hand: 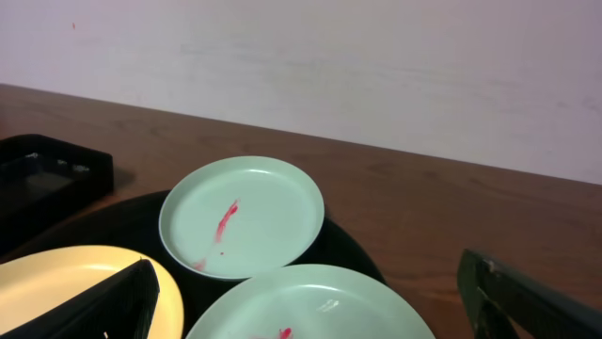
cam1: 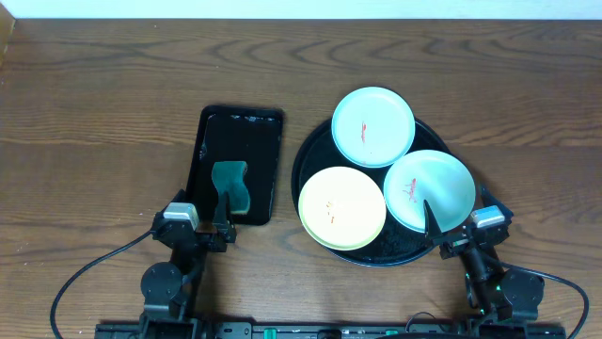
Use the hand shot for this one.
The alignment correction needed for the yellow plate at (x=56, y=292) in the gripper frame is 21 centimetres to the left and 14 centimetres down.
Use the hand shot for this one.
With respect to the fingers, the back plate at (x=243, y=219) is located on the left.
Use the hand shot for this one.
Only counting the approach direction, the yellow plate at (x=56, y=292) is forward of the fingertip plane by 12 centimetres.
